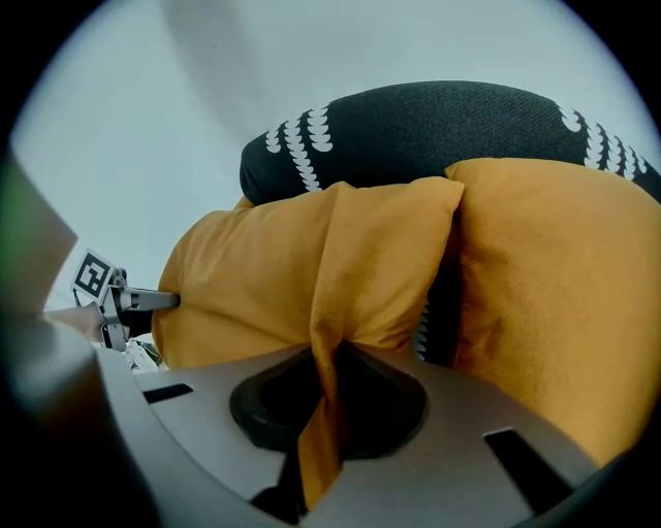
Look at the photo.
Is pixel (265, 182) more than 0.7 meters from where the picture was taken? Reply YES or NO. NO
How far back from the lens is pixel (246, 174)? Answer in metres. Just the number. 0.412
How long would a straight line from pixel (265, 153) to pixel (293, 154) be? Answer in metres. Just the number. 0.092
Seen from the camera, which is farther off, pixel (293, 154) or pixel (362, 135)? pixel (293, 154)
